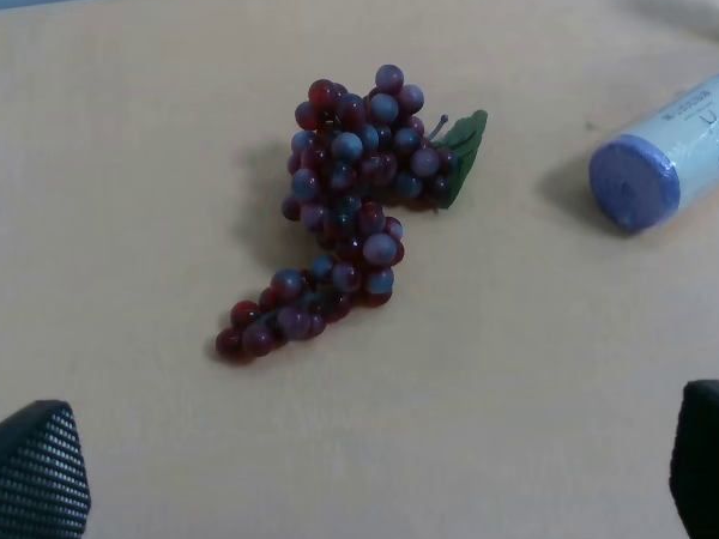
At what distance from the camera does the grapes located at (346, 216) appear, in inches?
14.6 in.
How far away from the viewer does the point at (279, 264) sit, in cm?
40.5 cm.
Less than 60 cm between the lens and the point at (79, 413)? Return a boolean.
True
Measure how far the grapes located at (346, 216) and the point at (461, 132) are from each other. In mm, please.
106 mm.
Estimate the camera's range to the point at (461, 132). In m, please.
0.432 m.
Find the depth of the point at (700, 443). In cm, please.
11.6 cm.
